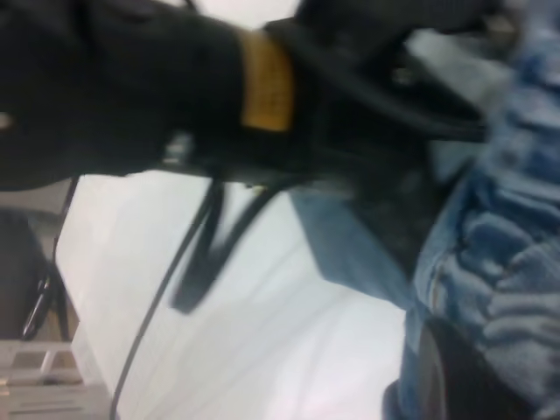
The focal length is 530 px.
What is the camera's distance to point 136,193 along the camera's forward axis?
64.3 cm

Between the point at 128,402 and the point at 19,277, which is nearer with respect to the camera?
the point at 128,402

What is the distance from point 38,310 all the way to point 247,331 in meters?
2.577

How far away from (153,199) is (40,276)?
2232 millimetres

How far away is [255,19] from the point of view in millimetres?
509

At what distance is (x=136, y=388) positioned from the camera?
56.7 cm

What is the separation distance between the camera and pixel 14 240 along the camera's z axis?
8.665 ft

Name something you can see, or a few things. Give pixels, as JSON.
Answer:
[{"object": "ruched waistband", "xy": [516, 262]}]

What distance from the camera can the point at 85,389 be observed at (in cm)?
146.4

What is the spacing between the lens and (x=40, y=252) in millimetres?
2694

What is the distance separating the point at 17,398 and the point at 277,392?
1206 millimetres

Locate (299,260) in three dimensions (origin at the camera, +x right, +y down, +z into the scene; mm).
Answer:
(19, 35, 407)

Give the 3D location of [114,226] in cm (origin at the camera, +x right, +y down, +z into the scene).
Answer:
(-20.4, 1.4, 67.8)

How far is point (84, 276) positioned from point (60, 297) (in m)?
2.203

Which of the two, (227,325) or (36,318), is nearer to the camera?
(227,325)

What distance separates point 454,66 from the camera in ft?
0.998

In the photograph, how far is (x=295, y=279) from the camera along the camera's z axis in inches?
16.06
